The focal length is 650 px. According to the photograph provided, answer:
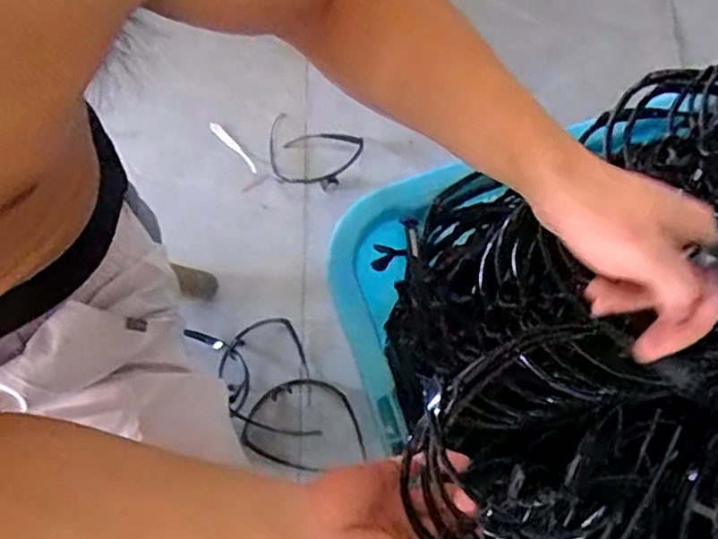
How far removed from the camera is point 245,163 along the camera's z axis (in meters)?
1.040

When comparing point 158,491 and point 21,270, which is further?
point 21,270

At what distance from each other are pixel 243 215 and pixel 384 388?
1.758ft

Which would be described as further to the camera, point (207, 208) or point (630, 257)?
point (207, 208)

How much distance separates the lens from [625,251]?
35.2 cm

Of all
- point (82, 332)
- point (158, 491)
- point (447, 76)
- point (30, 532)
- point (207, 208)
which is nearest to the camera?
point (30, 532)

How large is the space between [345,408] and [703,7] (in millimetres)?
885

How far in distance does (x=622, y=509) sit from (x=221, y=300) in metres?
0.666

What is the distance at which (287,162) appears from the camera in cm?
103.3

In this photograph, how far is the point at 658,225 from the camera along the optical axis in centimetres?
35.5

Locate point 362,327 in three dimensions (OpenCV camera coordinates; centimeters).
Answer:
(0.3, 5.2, 59.1)

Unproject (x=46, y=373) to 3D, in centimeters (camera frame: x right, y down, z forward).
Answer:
(-21.1, 7.0, 43.9)

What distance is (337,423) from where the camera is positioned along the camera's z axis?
90.3 cm

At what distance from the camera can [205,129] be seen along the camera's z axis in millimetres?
1053

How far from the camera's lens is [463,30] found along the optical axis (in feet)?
1.338

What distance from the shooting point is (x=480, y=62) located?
1.321 ft

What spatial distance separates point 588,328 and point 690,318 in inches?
5.35

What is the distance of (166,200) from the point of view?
1.041 metres

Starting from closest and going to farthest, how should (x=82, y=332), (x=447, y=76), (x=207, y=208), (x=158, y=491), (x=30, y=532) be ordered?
(x=30, y=532) < (x=158, y=491) < (x=447, y=76) < (x=82, y=332) < (x=207, y=208)

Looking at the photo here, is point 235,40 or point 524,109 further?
point 235,40

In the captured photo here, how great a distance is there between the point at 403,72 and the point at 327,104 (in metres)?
0.653

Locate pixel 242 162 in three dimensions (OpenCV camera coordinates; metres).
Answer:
(-0.187, -0.171, 1.041)

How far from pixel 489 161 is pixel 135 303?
0.934 feet
